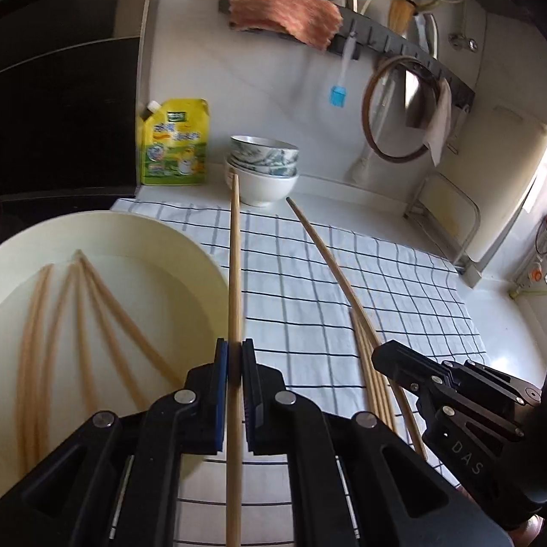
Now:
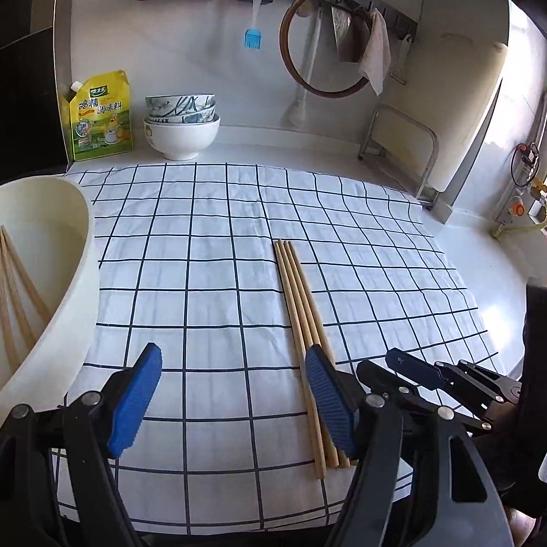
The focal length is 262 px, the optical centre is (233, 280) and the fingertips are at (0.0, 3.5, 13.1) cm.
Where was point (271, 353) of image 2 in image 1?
[354, 409]
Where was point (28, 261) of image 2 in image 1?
[121, 296]
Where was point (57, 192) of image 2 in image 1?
[154, 234]
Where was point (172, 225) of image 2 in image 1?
[263, 283]
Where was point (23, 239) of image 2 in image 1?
[111, 273]
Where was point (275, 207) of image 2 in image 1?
[347, 273]
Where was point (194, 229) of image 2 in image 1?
[285, 290]
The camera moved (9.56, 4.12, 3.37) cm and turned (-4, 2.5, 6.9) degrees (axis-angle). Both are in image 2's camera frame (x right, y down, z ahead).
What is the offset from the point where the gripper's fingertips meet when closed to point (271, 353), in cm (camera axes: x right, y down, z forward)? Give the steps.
Same point in image 1: (354, 409)
Lens distortion: too large to triangulate
Depth: about 20.3 cm
Right of the camera: about 3.0 cm
Down from the camera: about 5.8 cm
Offset = (right, down, depth) - fingertips = (3.0, 5.8, 20.3) - (0.0, 3.5, 13.1) = (3.0, 2.3, 7.2) cm
Between the fingers? no
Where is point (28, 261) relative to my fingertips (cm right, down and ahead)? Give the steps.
Same point in image 1: (121, 296)
Lens distortion: too large to triangulate
Depth: about 20.6 cm
Right of the camera: about -20.9 cm
Down from the camera: about -2.0 cm
Offset = (right, down, depth) - fingertips = (-20.9, -2.0, 20.6) - (0.0, 3.5, 13.1) = (-20.9, -5.5, 7.5) cm
Between the fingers? no
